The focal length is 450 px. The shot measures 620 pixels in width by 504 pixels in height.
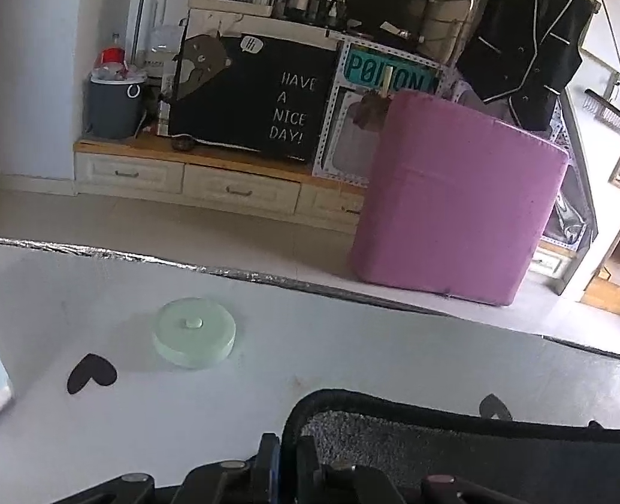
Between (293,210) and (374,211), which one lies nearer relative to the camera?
(374,211)

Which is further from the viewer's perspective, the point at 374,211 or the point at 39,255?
the point at 374,211

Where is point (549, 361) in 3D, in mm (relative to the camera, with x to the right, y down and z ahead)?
(205, 84, 334)

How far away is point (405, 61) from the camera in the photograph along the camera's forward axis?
1.566m

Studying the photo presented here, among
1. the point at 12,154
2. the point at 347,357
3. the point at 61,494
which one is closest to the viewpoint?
the point at 61,494

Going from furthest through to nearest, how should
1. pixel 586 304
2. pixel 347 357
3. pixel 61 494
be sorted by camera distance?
1. pixel 586 304
2. pixel 347 357
3. pixel 61 494

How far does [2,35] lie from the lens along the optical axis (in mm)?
1380

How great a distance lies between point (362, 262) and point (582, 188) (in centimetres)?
113.6

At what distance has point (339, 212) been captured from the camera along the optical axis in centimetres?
189.1

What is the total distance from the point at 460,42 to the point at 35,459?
1754 mm

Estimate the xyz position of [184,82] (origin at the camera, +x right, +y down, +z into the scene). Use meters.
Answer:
(-0.489, -0.706, 1.679)

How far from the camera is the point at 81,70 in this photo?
157.9 cm

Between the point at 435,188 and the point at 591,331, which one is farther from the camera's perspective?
the point at 591,331

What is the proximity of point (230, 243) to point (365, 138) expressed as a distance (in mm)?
662

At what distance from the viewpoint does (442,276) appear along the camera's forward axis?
1722mm

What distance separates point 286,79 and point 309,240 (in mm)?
670

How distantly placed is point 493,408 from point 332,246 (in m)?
1.597

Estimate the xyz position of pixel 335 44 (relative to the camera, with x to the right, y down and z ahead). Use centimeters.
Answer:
(10.1, -79.5, 157.1)

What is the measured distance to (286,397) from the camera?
241mm

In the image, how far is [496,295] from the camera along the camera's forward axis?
1794 millimetres

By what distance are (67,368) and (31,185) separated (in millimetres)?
1939

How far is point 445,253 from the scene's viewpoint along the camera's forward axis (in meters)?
1.676

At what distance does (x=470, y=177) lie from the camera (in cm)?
153.5
